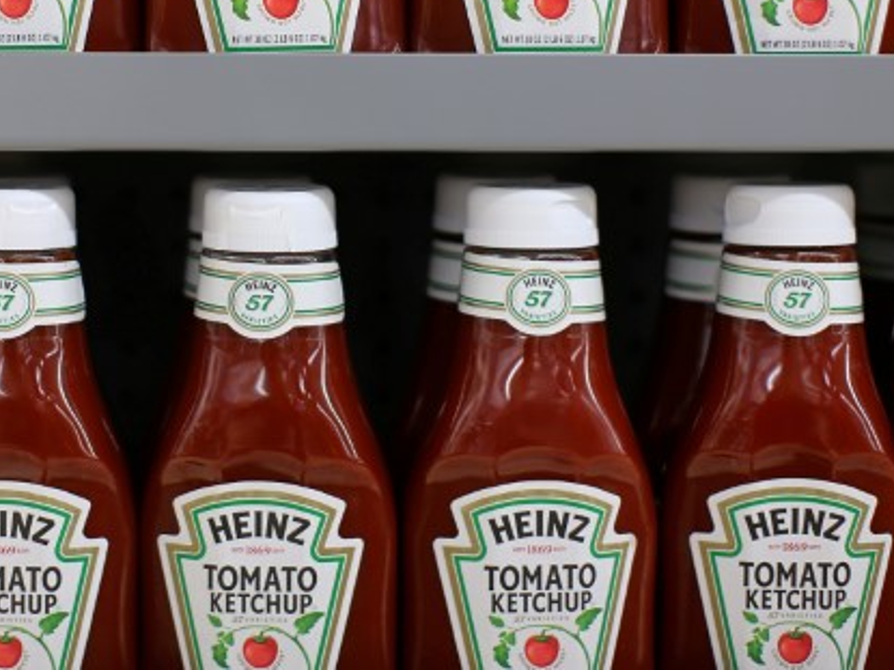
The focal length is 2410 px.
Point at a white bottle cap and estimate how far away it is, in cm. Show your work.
Pixel: (789, 216)
Endpoints: (727, 216), (851, 216)
Apparent size = 851 - 727 = 124 px
True size ≈ 5.5 cm
Distance from the camera = focal length · true size / apparent size = 2410 · 5.5 / 124 = 106.9 cm
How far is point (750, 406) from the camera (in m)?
1.07
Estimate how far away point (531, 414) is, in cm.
106.5
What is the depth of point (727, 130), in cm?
102.3
